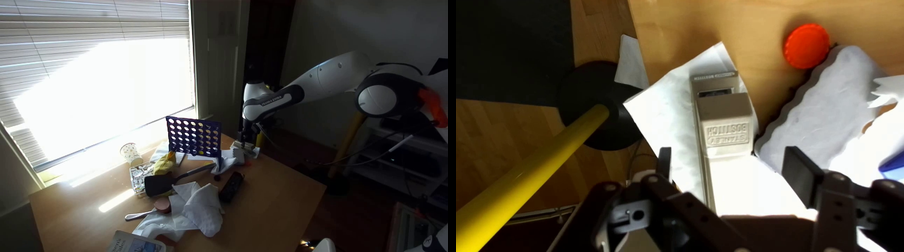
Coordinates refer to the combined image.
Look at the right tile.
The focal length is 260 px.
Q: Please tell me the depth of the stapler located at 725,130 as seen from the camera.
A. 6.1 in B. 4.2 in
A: A. 6.1 in
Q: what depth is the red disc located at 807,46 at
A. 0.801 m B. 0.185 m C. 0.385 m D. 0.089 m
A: B. 0.185 m
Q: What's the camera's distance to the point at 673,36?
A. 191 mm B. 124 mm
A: A. 191 mm
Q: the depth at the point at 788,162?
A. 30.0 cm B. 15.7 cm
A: B. 15.7 cm
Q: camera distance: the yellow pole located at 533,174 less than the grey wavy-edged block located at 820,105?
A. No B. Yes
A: A. No
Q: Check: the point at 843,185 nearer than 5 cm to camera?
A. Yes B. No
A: B. No
